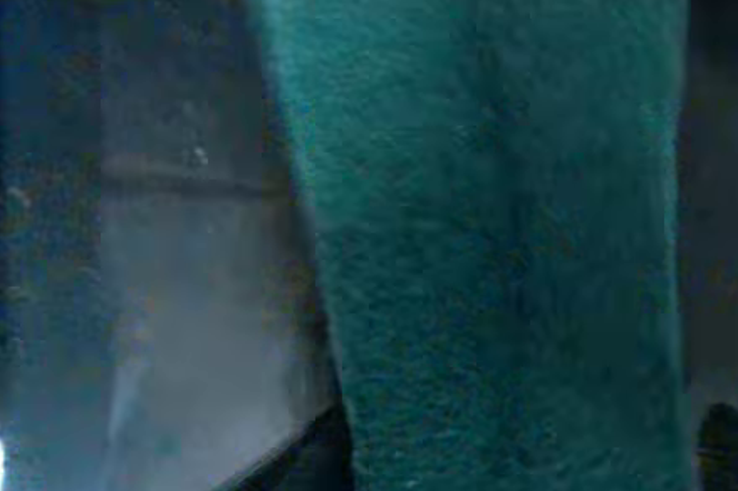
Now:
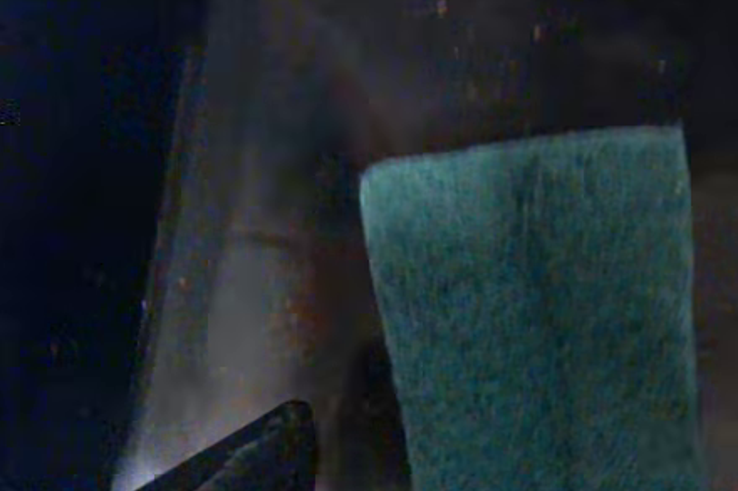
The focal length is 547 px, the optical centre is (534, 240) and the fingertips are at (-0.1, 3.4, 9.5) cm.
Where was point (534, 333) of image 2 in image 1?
[483, 165]
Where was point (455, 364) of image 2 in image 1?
[383, 192]
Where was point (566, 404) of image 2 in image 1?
[519, 252]
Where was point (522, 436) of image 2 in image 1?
[466, 285]
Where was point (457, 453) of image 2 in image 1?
[386, 301]
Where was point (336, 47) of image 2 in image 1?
out of view
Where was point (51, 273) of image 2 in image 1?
out of view
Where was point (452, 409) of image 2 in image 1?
[378, 249]
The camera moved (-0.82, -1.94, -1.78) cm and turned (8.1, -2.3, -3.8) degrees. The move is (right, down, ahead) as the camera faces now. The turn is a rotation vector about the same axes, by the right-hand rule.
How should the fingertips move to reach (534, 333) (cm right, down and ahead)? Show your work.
Match in image 1: (483, 165)
Lens distortion: small
With the camera's turn undone = (483, 165) rotated by (-8.1, 2.3, 3.8) degrees = (508, 240)
Disparity in y = 240 − 333 = -93 px
Pixels from centre = 240 − 240 = 0 px
Depth = (focal length × move down − pixels from centre × move ahead) / disparity = (547 × (-1.94) − 0 × (-1.78)) / (-93) = (-1061.18 − 0) / (-93) = -1061.18 / (-93) = 11.4 cm
Right of the camera = (x − centre x) × depth / focal length = (534 − 534) × 11.4 / 547 = 0.0 cm
Down from the camera = (y − centre y) × depth / focal length = (333 − 240) × 11.4 / 547 = 1.9 cm
Offset = (right, down, depth) − fingertips = (0.0, 1.9, 11.4) − (-0.1, 3.4, 9.5) = (0.1, -1.5, 1.9) cm
Is that point where the fingertips would close? no
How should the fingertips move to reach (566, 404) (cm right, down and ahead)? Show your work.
Match in image 1: (519, 252)
Lens distortion: small
With the camera's turn undone = (519, 252) rotated by (-8.1, 2.3, 3.8) degrees = (538, 330)
Disparity in y = 330 − 404 = -74 px
Pixels from centre = 330 − 240 = 90 px
Depth = (focal length × move down − pixels from centre × move ahead) / disparity = (547 × (-1.94) − 90 × (-1.78)) / (-74) = (-1061.18 − (-160.2)) / (-74) = -900.98 / (-74) = 12.2 cm
Right of the camera = (x − centre x) × depth / focal length = (566 − 534) × 12.2 / 547 = 0.7 cm
Down from the camera = (y − centre y) × depth / focal length = (404 − 240) × 12.2 / 547 = 3.7 cm
Offset = (right, down, depth) − fingertips = (0.7, 3.7, 12.2) − (-0.1, 3.4, 9.5) = (0.8, 0.3, 2.7) cm
Is that point where the fingertips would close? no
